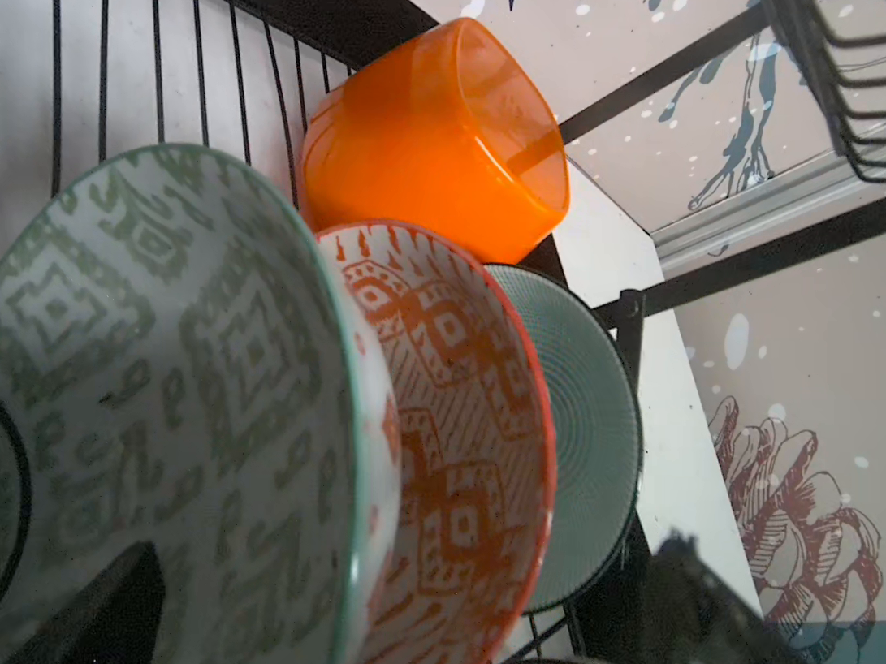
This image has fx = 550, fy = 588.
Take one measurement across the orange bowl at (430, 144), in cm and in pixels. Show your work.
Real size ≈ 11.3 cm
Edges: (318, 110), (564, 156)
Size in the image = √((564 − 318)² + (156 − 110)²) = 250 px
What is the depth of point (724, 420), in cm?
66.1
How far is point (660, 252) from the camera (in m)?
0.775
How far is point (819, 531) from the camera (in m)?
0.562
